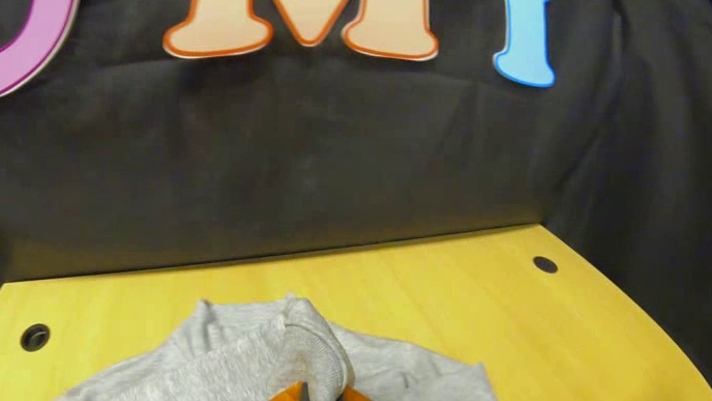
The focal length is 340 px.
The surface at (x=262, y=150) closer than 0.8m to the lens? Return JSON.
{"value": true}
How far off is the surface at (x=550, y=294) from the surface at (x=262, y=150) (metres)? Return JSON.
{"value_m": 0.516}
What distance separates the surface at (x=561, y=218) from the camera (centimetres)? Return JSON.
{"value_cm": 71.2}
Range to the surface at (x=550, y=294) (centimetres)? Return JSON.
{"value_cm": 47.5}
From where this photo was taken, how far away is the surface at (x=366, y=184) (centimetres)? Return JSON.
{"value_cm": 46.5}
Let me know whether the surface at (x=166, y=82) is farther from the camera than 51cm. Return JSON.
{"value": false}
